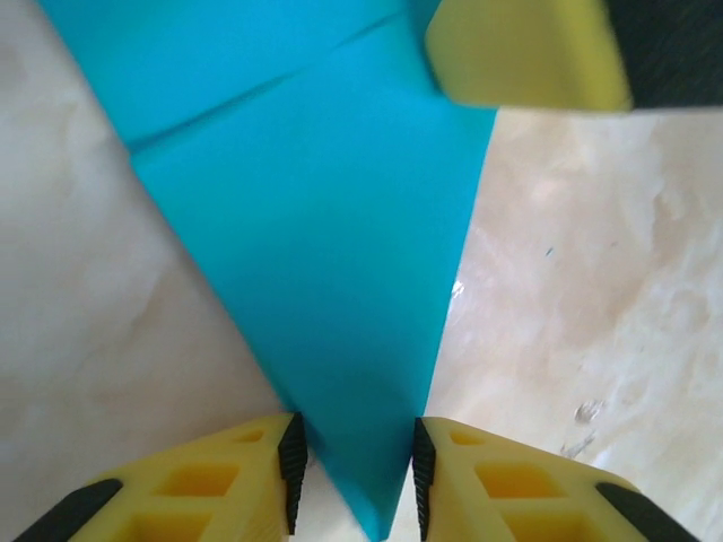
| the thin turquoise-blue paper sheet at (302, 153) depth (from camera) | 3.4 inches |
| jaw alignment to the thin turquoise-blue paper sheet | Left by 0.4 inches / up by 2.2 inches |
